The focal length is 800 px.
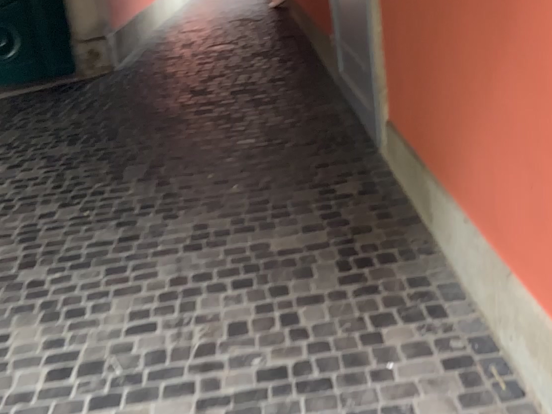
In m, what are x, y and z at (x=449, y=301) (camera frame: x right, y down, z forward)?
(0.60, 0.33, 2.75)

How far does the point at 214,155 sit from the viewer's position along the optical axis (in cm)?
443

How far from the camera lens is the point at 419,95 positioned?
2.94 meters

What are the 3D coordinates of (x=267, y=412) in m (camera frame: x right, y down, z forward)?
(-0.02, 0.60, 2.35)

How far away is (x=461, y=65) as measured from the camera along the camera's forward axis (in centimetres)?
240

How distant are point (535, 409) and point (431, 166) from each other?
1041 mm

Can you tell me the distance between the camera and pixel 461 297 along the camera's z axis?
109 inches

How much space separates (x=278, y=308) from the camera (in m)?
2.87

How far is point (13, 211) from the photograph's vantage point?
4.05 metres

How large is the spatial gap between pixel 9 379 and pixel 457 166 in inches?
63.7

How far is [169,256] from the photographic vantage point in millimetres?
3364

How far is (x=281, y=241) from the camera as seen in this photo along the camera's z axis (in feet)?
11.0

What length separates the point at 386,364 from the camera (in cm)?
248

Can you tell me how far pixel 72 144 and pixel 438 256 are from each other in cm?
277

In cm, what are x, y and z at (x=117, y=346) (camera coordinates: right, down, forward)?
(-54, 47, 278)
